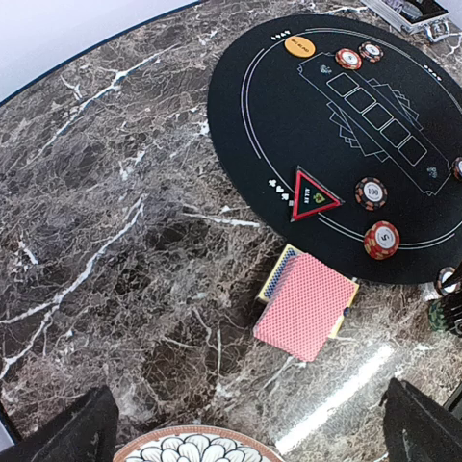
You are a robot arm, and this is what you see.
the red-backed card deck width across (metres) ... 0.07
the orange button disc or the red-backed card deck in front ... red-backed card deck
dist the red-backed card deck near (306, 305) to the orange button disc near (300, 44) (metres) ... 0.40
